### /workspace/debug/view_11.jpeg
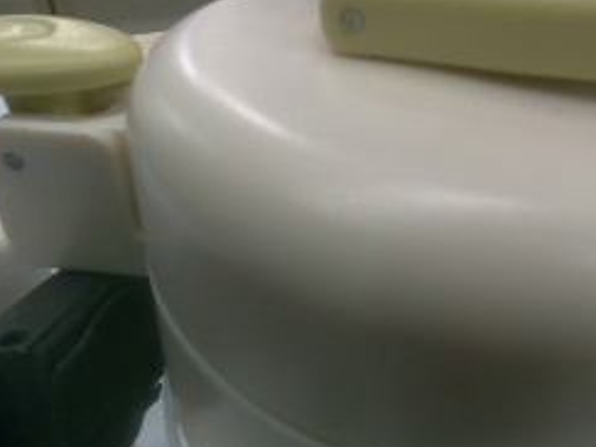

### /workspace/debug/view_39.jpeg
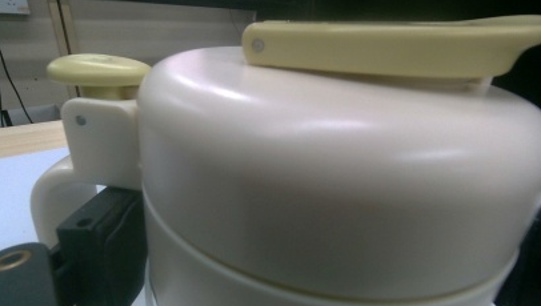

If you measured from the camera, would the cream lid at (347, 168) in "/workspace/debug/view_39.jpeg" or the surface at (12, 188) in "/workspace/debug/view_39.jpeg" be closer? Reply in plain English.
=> That would be the cream lid at (347, 168) in "/workspace/debug/view_39.jpeg".
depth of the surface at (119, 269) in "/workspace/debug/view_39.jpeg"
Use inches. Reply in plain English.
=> Around 2.6 inches.
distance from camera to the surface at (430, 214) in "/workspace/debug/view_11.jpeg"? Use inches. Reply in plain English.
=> It's about 1.6 inches away.
